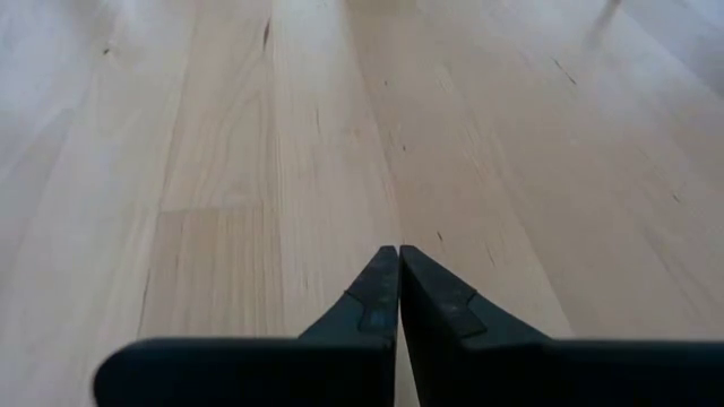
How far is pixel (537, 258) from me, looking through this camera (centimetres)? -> 13.8 centimetres
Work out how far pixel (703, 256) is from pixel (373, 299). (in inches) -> 5.8 inches
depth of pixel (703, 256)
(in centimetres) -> 14.1 centimetres
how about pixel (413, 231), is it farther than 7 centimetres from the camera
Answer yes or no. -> yes
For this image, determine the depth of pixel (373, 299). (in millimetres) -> 71 millimetres
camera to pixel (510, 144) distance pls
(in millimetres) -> 172 millimetres
